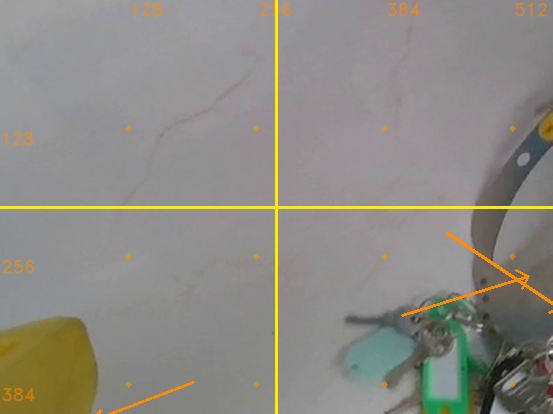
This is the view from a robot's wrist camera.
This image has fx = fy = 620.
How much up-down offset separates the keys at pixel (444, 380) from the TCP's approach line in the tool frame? 17.7 cm down
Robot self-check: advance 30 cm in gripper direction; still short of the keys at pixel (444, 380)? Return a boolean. false
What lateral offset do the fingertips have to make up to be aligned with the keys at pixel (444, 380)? 4.0 cm to the right
